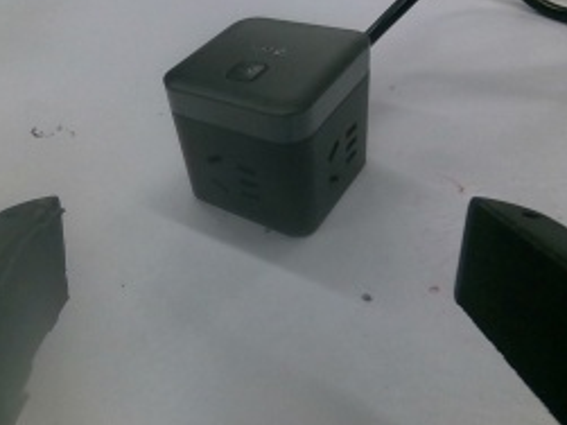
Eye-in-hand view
**Question:** I'd like to know the width of the black cube-shaped power adapter near [267, 91]. (Unit: centimeters)
**Answer:** My estimate is 7.3 cm.

**Question:** Distance of the black cube-shaped power adapter near [267, 91] from the lens? (Unit: centimeters)
**Answer:** Somewhere near 15.8 cm.

